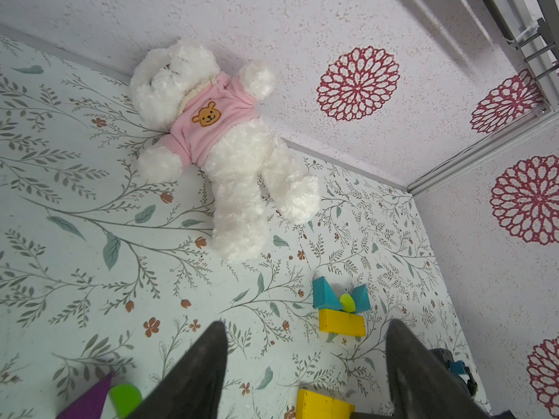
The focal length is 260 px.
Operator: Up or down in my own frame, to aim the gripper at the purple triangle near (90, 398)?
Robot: Down.
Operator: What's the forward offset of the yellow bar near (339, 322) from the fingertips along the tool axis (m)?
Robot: Approximately 0.208m.
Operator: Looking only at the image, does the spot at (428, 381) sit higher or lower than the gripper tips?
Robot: Lower.
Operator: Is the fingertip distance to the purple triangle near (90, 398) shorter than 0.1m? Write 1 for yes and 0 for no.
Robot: 0
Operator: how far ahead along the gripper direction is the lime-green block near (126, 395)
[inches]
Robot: Approximately 2.6in.
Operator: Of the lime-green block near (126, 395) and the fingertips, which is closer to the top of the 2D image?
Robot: The fingertips.
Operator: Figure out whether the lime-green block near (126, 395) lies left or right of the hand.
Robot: Left.
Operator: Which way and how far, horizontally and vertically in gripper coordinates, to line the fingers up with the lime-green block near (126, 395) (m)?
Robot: 0.169m left; 0.178m down.
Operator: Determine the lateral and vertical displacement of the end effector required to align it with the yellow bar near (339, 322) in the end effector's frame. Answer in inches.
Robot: 1.8in right; 10.7in down.
